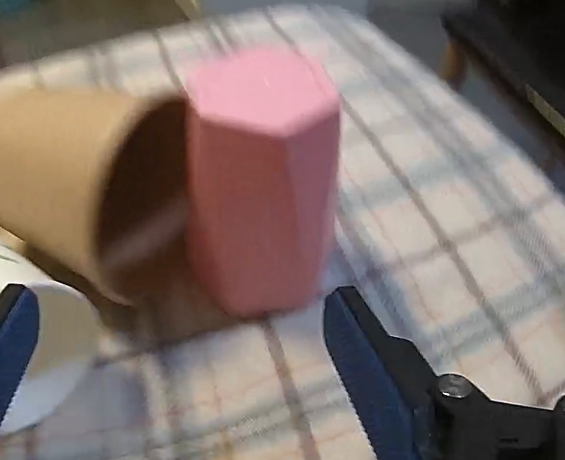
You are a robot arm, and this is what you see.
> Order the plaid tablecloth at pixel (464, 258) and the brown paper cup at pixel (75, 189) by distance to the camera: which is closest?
The brown paper cup.
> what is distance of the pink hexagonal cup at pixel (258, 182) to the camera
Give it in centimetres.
Looks like 15.1cm.
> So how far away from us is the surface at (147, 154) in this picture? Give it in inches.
Depth: 8.6in.
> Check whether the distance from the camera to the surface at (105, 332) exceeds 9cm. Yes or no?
yes
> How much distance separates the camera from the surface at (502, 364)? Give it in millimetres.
Approximately 187mm.
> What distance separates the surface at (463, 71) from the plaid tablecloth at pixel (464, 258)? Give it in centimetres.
I'd say 45.1cm.
